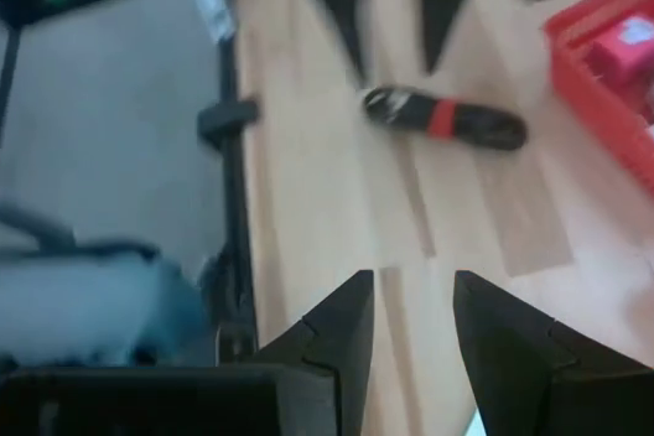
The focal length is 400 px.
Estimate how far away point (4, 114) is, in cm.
140.3
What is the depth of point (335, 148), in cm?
33.0
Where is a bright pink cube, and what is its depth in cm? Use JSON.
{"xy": [629, 47], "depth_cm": 27.2}
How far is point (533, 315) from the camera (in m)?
0.08
